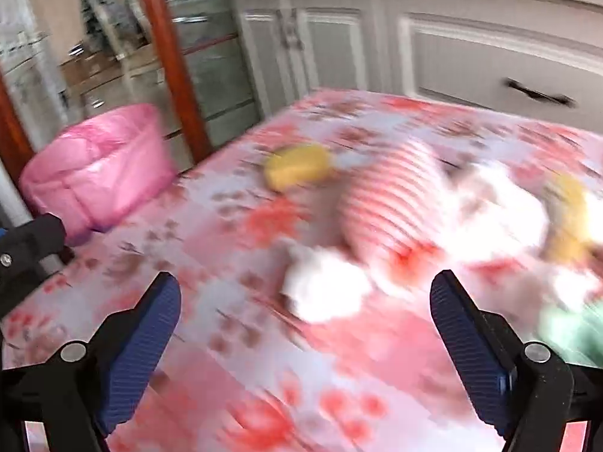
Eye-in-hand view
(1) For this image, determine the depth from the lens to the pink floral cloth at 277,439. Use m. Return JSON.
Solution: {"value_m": 0.184}
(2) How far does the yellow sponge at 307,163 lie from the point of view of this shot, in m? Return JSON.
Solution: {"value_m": 0.379}
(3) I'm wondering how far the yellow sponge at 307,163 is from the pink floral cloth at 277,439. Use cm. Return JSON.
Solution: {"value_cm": 26.3}
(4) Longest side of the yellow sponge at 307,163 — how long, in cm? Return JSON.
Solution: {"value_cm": 7.0}
